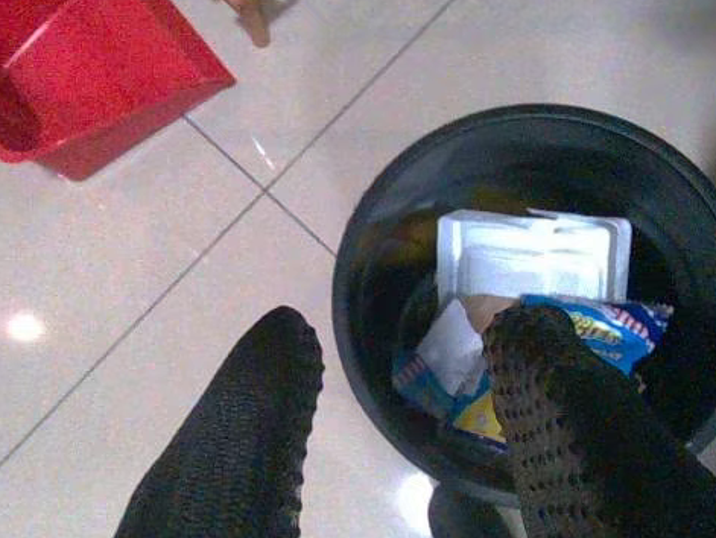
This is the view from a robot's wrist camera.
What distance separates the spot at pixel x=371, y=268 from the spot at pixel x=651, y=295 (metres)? 0.203 m
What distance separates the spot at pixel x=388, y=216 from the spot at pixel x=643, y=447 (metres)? 0.407 m
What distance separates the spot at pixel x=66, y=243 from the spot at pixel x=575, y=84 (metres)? 0.585 m
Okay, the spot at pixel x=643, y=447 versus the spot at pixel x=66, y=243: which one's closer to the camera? the spot at pixel x=643, y=447
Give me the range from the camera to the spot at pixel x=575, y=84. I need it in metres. 0.655 m
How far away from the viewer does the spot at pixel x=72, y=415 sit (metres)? 0.661 m
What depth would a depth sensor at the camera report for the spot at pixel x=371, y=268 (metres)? 0.475 m
